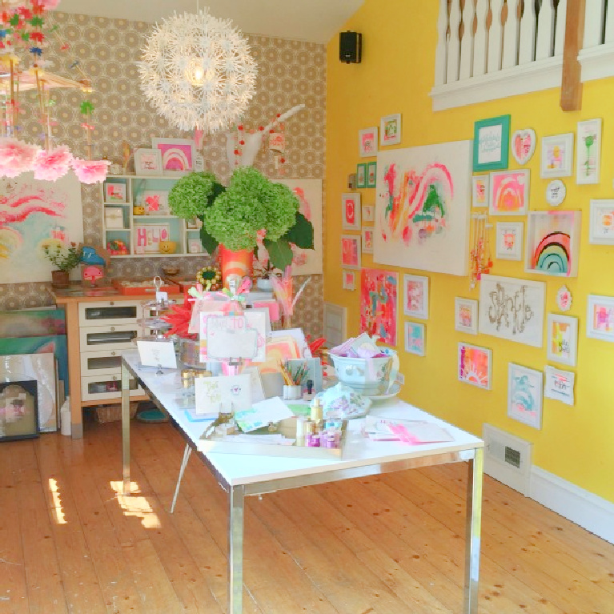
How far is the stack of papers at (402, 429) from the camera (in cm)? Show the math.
Edges: (363, 429), (450, 434)
Physical size ~ 29.1 cm
Apparent size = sqrt((450 - 363)**2 + (434 - 429)**2) = 87 px
Focal length ~ 720 px
Distance from the camera = focal length * physical size / apparent size = 720 * 29.1 / 87 = 240.8 cm
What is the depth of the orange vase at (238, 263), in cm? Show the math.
Edges: (223, 246), (223, 287)
Physical size ~ 17.3 cm
Apparent size = 287 - 246 = 41 px
Distance from the camera = focal length * physical size / apparent size = 720 * 17.3 / 41 = 303.8 cm
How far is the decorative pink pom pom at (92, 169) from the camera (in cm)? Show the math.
Edges: (71, 167), (108, 170)
Physical size ~ 12.3 cm
Apparent size = sqrt((108 - 71)**2 + (170 - 167)**2) = 37 px
Distance from the camera = focal length * physical size / apparent size = 720 * 12.3 / 37 = 239.4 cm
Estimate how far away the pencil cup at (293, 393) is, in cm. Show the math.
Edges: (282, 392), (301, 392)
Physical size ~ 7.1 cm
Apparent size = 301 - 282 = 19 px
Distance from the camera = focal length * physical size / apparent size = 720 * 7.1 / 19 = 269.1 cm
